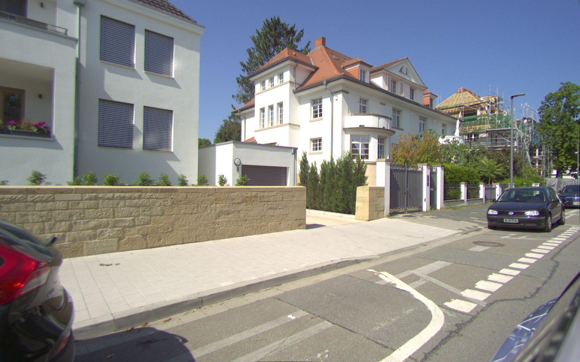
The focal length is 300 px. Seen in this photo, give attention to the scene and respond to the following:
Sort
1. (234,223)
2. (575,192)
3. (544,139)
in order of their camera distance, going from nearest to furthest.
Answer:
(234,223) < (575,192) < (544,139)

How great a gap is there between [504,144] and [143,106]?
4091 cm

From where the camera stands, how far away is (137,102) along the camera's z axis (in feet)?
38.2

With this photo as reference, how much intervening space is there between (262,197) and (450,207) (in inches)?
477

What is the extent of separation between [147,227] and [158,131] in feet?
23.0

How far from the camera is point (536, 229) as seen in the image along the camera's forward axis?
32.8 ft

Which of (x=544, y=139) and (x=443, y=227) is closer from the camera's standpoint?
(x=443, y=227)

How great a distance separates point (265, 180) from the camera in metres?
14.2

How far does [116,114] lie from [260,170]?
6190mm

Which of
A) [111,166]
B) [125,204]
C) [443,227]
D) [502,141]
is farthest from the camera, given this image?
[502,141]

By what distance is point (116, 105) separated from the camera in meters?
11.3

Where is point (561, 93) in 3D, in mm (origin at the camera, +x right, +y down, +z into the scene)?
(45454, -13368, 49571)

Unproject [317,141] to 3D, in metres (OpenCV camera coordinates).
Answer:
(2.45, -2.66, 23.02)

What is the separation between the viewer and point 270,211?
8.35m

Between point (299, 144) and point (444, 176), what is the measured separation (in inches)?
455

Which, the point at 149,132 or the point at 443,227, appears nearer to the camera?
the point at 443,227

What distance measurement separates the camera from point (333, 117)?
21576mm

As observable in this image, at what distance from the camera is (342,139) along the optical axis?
69.0ft

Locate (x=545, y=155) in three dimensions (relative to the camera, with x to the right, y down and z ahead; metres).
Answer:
(42.14, -3.41, 48.71)

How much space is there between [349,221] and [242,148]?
17.9 feet

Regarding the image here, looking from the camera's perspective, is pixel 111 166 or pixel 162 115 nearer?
pixel 111 166

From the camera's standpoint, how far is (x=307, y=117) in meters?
23.7

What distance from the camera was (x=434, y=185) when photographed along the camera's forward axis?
1512cm
